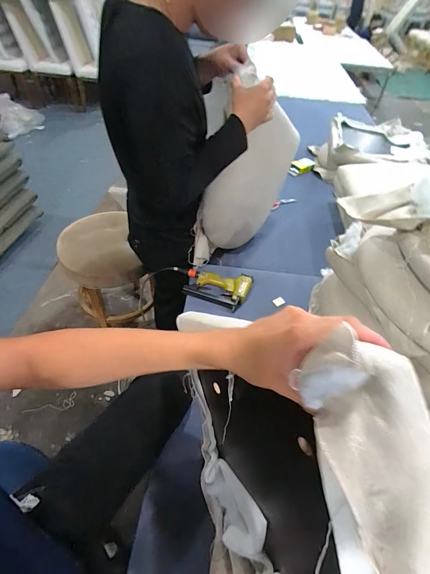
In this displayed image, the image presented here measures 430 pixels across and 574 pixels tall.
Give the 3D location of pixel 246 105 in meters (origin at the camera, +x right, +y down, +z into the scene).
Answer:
(0.078, -0.444, 0.742)

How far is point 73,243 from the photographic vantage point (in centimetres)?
140.6

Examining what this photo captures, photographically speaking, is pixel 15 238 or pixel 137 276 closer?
pixel 137 276

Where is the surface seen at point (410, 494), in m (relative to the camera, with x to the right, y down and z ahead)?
(0.142, 0.151, 0.221)

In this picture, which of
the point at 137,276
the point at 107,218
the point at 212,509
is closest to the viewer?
the point at 212,509

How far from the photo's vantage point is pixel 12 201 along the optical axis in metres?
2.15

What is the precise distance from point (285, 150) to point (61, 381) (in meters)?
1.02

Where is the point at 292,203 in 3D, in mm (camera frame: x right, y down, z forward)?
(344, -372, 1344)

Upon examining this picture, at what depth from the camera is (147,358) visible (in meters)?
0.35

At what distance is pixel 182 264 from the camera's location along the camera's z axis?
3.549 ft

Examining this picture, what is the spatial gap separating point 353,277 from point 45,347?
0.61m

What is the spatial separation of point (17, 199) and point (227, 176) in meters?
2.02

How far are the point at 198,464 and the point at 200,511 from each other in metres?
0.08

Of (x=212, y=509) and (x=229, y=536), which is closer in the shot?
(x=229, y=536)

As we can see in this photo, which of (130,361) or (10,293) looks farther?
(10,293)

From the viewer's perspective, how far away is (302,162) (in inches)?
63.17

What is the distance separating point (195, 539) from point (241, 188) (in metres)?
0.82

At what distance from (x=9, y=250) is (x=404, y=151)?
2504mm

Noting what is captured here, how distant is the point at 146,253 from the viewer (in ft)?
3.45

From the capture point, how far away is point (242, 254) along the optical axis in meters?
1.12

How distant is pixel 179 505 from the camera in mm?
608

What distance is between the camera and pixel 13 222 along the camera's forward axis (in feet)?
7.07

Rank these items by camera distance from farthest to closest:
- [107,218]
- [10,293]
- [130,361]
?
[10,293], [107,218], [130,361]
